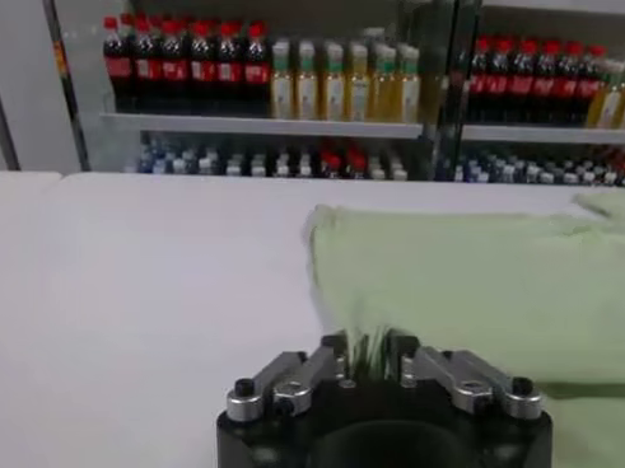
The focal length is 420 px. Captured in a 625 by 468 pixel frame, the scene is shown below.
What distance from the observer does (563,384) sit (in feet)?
0.789

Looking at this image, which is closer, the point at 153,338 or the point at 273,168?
the point at 153,338

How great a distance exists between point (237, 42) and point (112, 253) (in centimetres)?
92.8

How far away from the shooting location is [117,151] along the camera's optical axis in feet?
4.143

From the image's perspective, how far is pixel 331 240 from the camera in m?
0.394

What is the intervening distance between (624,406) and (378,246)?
0.713 feet

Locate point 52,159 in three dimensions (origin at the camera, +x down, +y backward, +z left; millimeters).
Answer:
(-317, -1873, 1104)

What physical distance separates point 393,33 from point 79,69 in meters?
0.921

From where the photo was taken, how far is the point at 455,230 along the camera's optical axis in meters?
0.420

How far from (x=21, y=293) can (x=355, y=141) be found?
119.8 cm

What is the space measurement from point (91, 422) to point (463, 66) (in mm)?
1105

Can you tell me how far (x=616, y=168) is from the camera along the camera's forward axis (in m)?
1.318

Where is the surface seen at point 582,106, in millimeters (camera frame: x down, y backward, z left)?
(-389, -1215, -821)

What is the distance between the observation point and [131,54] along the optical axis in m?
1.136

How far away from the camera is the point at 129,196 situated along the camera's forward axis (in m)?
0.481

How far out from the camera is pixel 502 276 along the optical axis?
334 millimetres

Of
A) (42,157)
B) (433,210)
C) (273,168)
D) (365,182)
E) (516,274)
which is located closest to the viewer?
(516,274)

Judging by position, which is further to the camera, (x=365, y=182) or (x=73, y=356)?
(x=365, y=182)

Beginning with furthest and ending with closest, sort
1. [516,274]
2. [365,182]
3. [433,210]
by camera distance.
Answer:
1. [365,182]
2. [433,210]
3. [516,274]

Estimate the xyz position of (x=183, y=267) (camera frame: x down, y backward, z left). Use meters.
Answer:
(0.028, -0.355, 0.105)

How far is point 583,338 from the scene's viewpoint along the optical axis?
0.883 ft

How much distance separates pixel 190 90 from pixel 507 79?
898mm

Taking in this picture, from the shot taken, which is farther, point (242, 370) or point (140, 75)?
point (140, 75)
